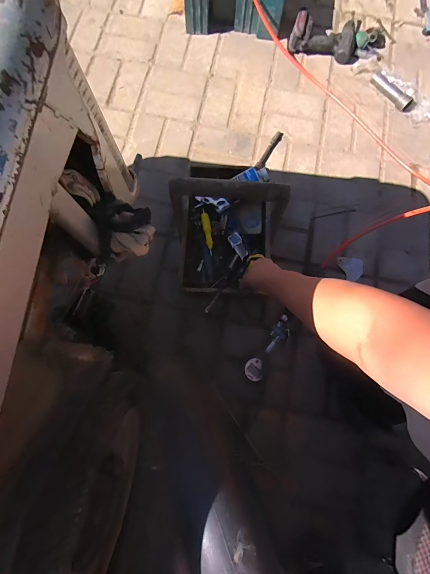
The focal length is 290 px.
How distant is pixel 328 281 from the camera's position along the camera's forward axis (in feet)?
1.28

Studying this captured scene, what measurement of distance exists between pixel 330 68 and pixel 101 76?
76.6cm

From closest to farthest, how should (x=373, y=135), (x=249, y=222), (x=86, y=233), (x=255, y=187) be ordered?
1. (x=86, y=233)
2. (x=255, y=187)
3. (x=249, y=222)
4. (x=373, y=135)

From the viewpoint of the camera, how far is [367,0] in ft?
3.47

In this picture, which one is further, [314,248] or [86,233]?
[314,248]

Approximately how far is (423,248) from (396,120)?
440 mm

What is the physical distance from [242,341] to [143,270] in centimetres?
33.4

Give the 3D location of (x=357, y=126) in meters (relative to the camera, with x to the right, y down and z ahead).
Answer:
(0.460, -0.519, 0.944)

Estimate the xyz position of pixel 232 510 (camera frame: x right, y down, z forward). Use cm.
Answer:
(1.6, 20.4, 26.5)

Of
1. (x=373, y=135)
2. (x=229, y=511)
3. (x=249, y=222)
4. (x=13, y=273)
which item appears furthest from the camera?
(x=373, y=135)

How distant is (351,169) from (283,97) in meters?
0.33

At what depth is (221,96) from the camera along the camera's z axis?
952 millimetres

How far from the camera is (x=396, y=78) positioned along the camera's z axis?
950 mm

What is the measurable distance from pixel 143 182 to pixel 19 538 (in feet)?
2.61

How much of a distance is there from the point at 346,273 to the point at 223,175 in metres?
0.45

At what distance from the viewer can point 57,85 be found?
0.748ft

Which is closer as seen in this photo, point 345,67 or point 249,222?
point 249,222

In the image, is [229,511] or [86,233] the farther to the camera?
[86,233]

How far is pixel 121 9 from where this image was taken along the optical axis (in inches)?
40.10

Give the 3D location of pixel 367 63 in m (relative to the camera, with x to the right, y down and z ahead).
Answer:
(0.509, -0.747, 0.975)

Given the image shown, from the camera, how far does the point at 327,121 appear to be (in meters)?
0.94

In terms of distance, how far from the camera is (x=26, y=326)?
0.40 metres

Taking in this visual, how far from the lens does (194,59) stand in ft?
3.20
